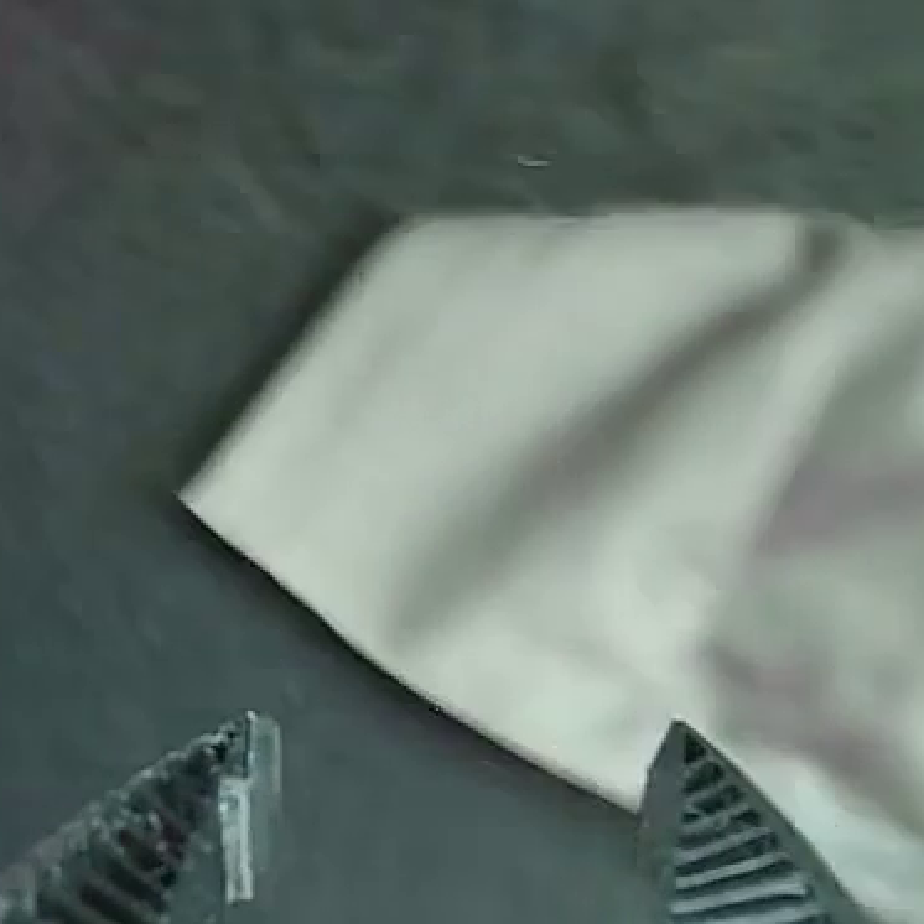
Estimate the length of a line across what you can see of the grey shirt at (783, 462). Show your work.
Real size ≈ 12.3 cm
Opposite edges: (617, 802), (898, 228)
Apparent size = √((898 - 617)² + (802 - 228)²) = 639 px
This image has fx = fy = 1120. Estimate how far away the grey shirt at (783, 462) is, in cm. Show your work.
Depth = focal length · real size / apparent size = 1120 · 12.3 / 639 = 21.6 cm
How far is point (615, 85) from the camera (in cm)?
21.1
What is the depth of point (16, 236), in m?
0.220
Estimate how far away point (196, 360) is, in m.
0.223
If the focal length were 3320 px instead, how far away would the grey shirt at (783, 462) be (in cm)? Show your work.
Depth = focal length · real size / apparent size = 3320 · 12.3 / 639 = 63.9 cm
